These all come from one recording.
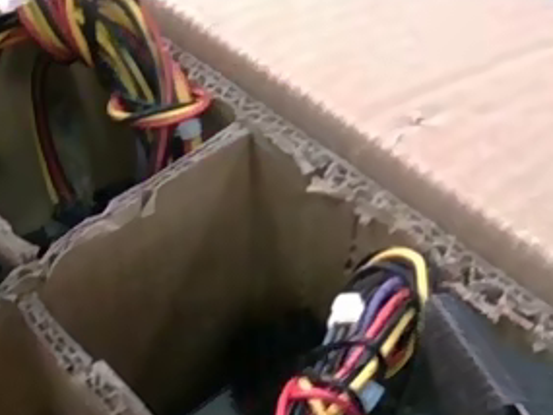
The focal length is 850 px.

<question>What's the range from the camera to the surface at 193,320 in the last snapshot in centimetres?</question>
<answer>24.4</answer>
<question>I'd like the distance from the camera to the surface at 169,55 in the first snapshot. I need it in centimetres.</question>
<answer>22.5</answer>
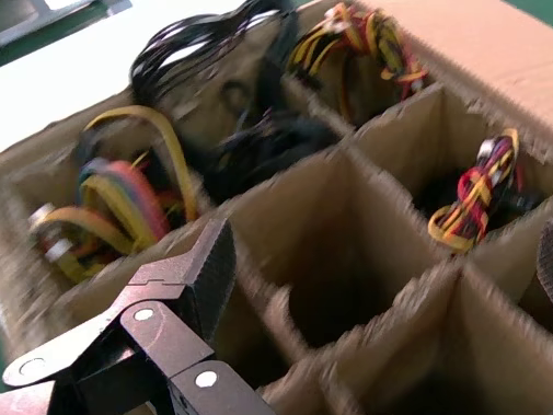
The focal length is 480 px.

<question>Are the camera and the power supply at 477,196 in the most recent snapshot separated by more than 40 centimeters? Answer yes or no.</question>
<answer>no</answer>
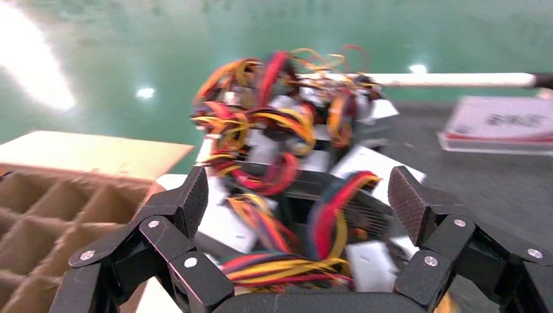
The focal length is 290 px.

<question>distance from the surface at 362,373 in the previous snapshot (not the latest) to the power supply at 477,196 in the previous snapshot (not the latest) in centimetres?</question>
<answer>9.8</answer>
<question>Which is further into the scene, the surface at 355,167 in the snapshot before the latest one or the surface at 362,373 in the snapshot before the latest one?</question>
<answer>surface at 355,167 in the snapshot before the latest one</answer>
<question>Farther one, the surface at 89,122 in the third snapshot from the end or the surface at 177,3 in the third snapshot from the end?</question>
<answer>surface at 89,122 in the third snapshot from the end</answer>
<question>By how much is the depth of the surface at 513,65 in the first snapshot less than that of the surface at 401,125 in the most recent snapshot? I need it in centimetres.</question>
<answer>34.0</answer>
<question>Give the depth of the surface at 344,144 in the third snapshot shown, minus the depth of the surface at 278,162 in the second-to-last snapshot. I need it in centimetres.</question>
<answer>7.7</answer>
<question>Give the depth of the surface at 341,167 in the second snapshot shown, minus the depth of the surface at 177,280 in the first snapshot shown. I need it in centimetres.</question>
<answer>4.1</answer>
